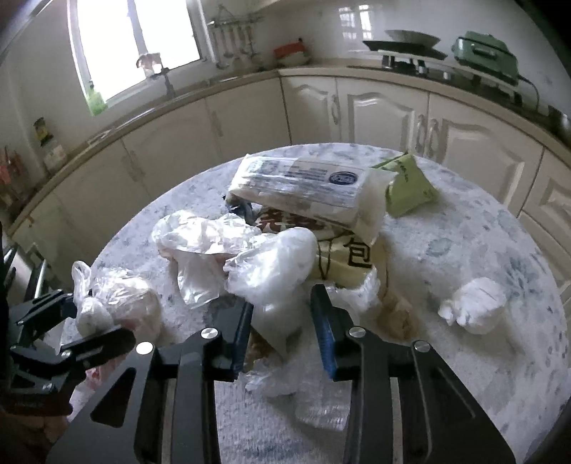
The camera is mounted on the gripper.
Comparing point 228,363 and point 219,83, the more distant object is point 219,83.
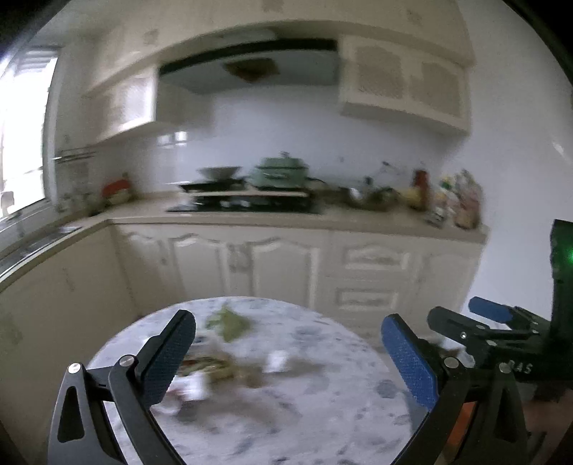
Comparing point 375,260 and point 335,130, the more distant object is point 335,130.
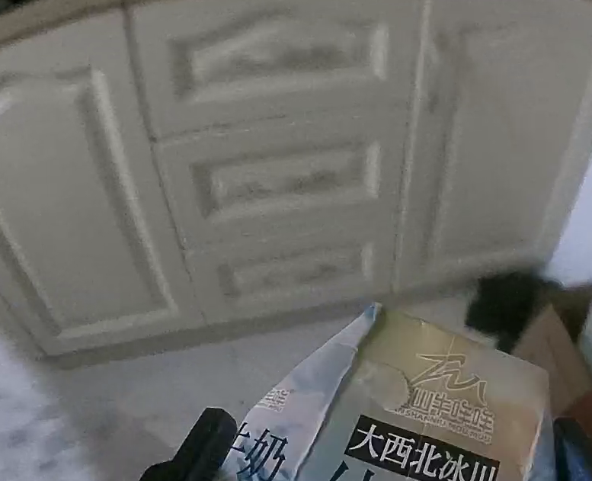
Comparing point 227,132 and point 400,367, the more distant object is point 227,132.
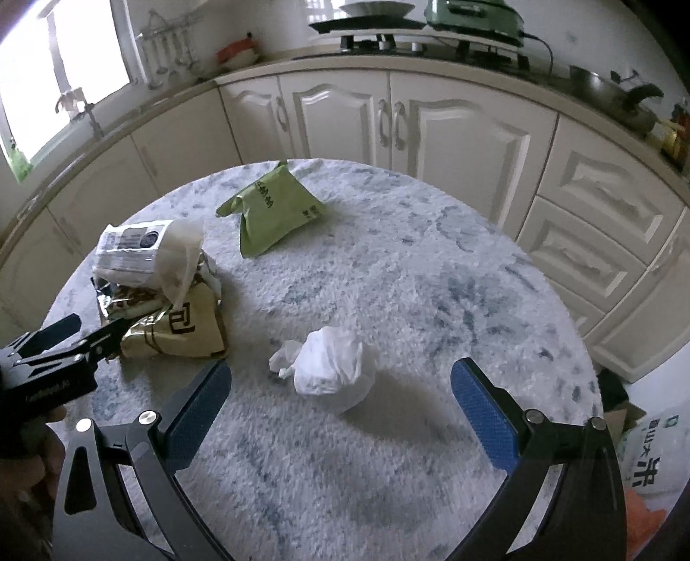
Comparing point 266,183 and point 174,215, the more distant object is point 174,215.
